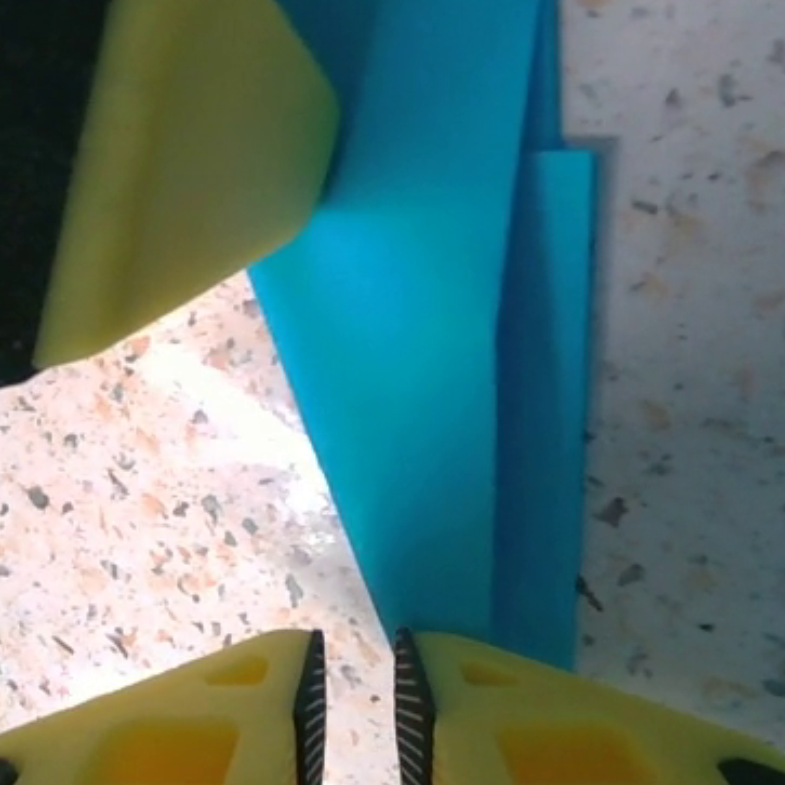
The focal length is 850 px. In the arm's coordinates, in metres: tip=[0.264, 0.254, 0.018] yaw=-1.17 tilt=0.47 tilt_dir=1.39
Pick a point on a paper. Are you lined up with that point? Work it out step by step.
Paper: at (411, 262)
Where the gripper would land: (391, 630)
Gap right in the picture ≈ 0.003 m
Gap up in the picture ≈ 0.045 m
Picture right, in the arm's axes = (cos(yaw), sin(yaw)) = (cos(-1.17), sin(-1.17)) = (0.390, -0.921)
Picture up, in the arm's axes = (-sin(yaw), cos(yaw)) = (0.921, 0.390)
Move = gap right * picture right + gap up * picture up = 0.003 * (0.390, -0.921) + 0.045 * (0.921, 0.390) = (0.043, 0.015) m
Target = tip + move = (0.264, 0.254) + (0.043, 0.015) = (0.307, 0.269) m
Length of the move = sqrt(0.043^2 + 0.015^2) = 0.046 m
Lined up (within 0.02 m)? 0.046 >= 0.02, so no
